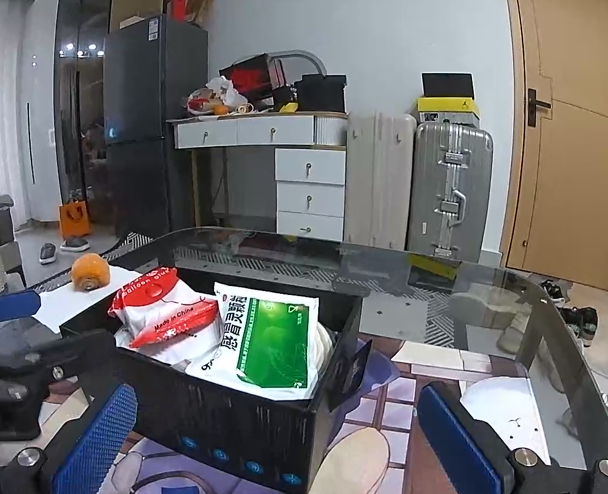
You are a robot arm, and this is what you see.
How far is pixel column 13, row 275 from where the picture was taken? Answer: approximately 128.5cm
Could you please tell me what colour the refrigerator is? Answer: The refrigerator is dark grey.
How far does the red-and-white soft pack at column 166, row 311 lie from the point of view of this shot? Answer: approximately 19.8cm
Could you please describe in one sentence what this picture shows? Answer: A gripper is positioned near an open black box holding red-and-white and green-and-white packets on a glass-topped table, with suitcases, a white desk and a refrigerator in the background.
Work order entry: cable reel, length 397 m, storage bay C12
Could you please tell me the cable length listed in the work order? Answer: The listed cable length is 397 m.
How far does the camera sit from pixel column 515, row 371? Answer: approximately 24.4cm
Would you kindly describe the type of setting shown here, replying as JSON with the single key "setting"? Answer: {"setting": "indoor room in a home"}
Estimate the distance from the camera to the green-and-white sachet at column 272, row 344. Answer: approximately 19.1cm
